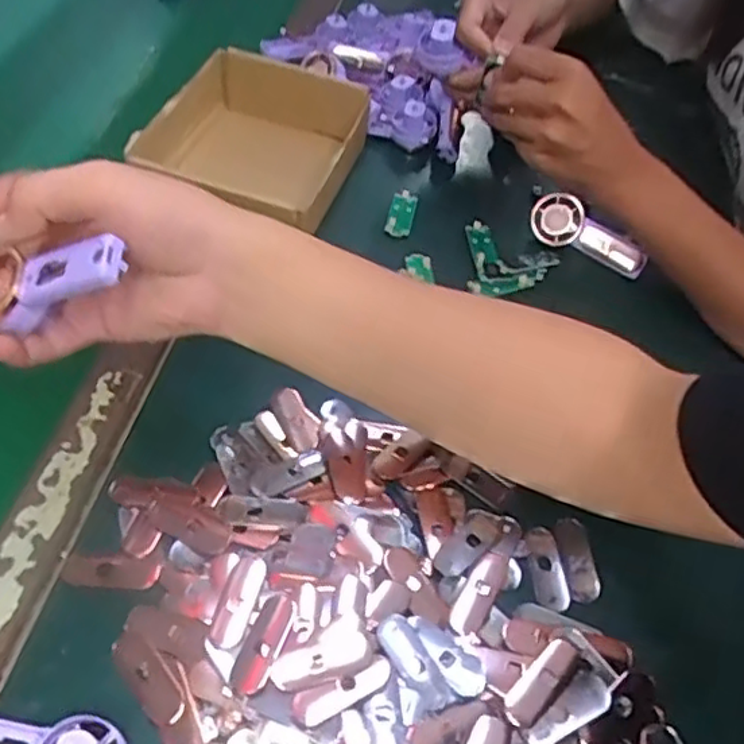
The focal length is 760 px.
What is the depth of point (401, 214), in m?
0.601
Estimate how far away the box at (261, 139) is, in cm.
58.6
